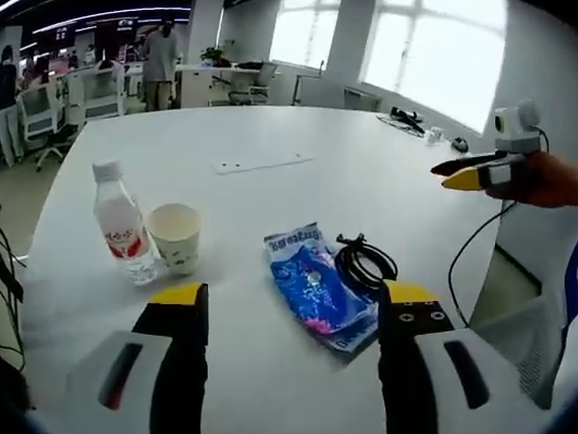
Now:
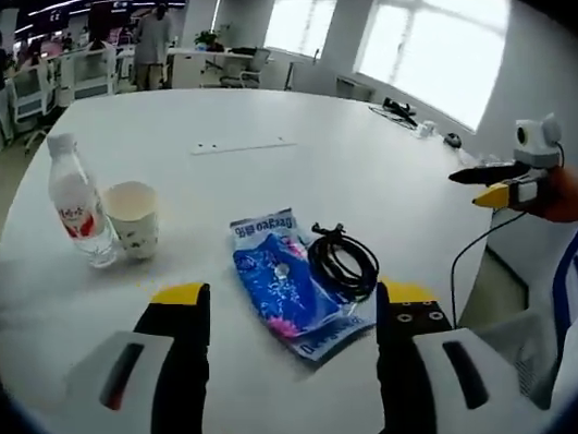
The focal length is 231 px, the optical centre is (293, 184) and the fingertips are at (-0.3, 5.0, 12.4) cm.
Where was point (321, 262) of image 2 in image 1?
[347, 268]
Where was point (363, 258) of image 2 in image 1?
[383, 264]
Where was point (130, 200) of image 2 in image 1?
[175, 221]
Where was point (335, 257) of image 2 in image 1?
[359, 264]
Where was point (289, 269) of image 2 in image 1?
[320, 276]
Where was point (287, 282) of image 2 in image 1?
[320, 288]
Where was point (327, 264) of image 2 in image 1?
[352, 270]
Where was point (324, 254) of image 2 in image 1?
[350, 261]
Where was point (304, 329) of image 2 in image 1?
[337, 327]
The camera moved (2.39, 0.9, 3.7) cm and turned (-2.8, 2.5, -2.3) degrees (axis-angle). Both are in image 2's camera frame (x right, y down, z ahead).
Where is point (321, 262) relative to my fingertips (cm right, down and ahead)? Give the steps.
Same point in image 1: (347, 268)
Lens distortion: too large to triangulate
Estimated depth ≈ 28.7 cm
Right of the camera ≈ 3.7 cm
Down from the camera ≈ 10.2 cm
Offset = (right, down, depth) − fingertips = (3.7, 10.2, 28.7) − (-0.3, 5.0, 12.4) = (4.0, 5.2, 16.3) cm
Between the fingers? no
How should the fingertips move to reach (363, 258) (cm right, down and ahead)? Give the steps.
Same point in image 1: (383, 264)
Lens distortion: too large to triangulate
Estimated depth ≈ 32.7 cm
Right of the camera ≈ 10.6 cm
Down from the camera ≈ 11.4 cm
Offset = (right, down, depth) − fingertips = (10.6, 11.4, 32.7) − (-0.3, 5.0, 12.4) = (10.9, 6.4, 20.3) cm
Between the fingers? no
